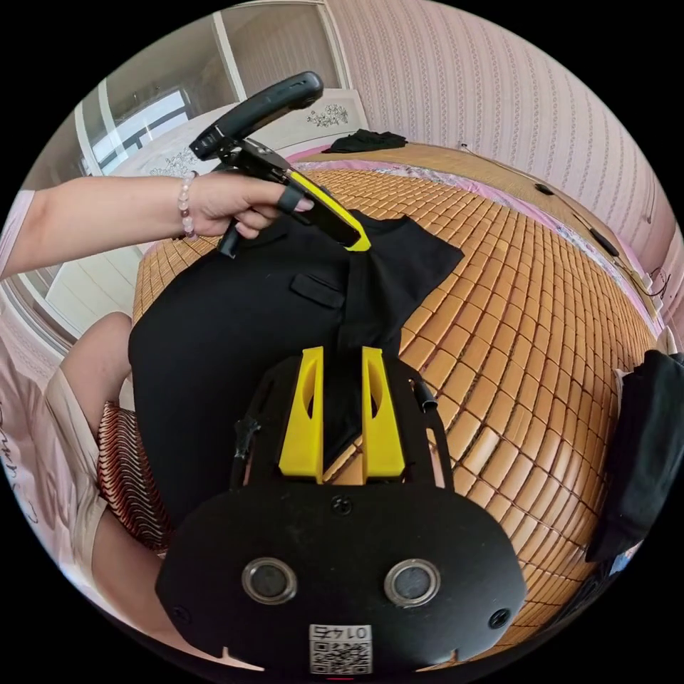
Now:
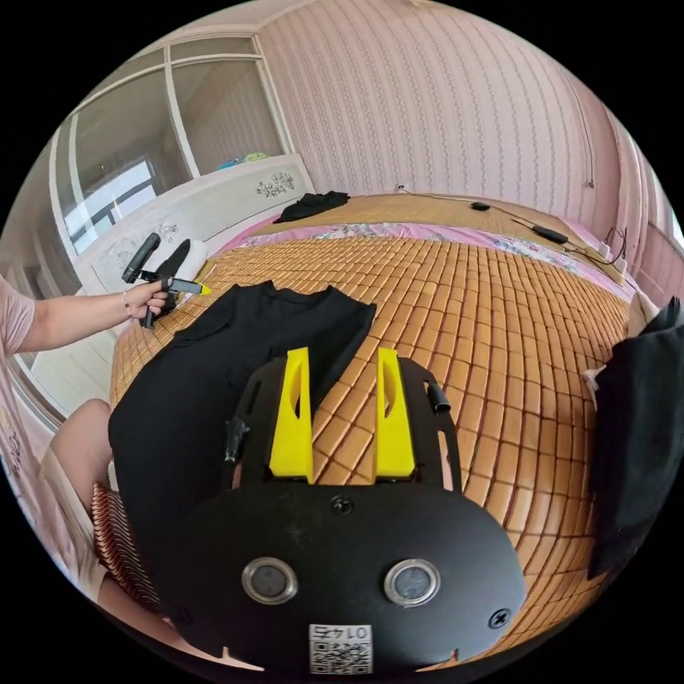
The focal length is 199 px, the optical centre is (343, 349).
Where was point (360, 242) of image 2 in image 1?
[427, 185]
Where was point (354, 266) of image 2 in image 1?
[426, 205]
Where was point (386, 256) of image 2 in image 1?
[458, 204]
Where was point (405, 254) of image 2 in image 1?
[476, 208]
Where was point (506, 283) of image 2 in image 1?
[566, 267]
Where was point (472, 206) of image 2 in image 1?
[536, 187]
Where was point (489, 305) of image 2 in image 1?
[552, 279]
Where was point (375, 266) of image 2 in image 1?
[448, 210]
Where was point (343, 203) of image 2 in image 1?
[401, 146]
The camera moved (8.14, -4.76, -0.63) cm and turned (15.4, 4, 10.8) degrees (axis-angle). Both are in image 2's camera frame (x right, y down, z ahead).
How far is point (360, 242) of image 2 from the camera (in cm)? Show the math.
Same point in image 1: (427, 185)
Lens distortion: too large to triangulate
Estimated depth ≈ 59.8 cm
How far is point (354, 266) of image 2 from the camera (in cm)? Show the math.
Same point in image 1: (426, 205)
Lens distortion: too large to triangulate
Estimated depth ≈ 47.0 cm
